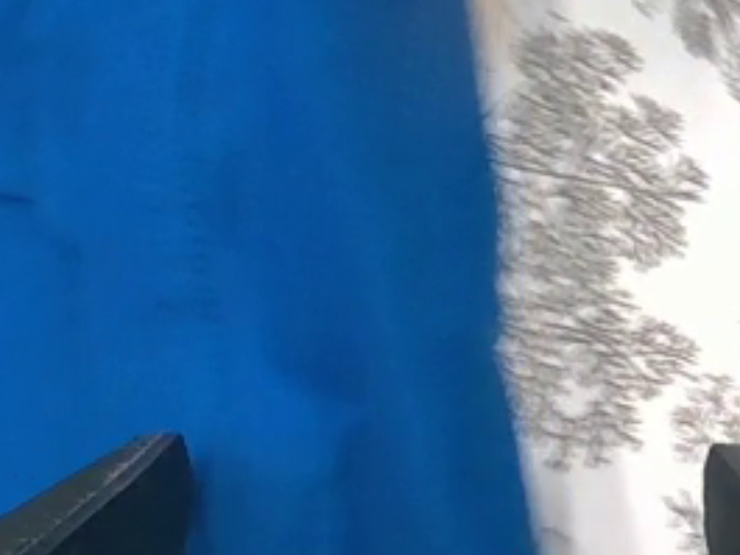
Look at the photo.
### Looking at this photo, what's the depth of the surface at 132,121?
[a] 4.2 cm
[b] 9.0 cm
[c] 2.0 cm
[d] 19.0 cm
d

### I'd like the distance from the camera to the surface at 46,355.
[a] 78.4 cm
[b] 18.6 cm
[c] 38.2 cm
b

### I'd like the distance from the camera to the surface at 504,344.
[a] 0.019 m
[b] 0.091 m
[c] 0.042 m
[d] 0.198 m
d

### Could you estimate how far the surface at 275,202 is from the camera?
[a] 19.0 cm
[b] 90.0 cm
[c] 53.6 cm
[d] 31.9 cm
a

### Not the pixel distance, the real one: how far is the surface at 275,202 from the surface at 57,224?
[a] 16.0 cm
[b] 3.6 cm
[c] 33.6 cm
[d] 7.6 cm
b

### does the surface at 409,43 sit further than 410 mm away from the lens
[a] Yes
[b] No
b

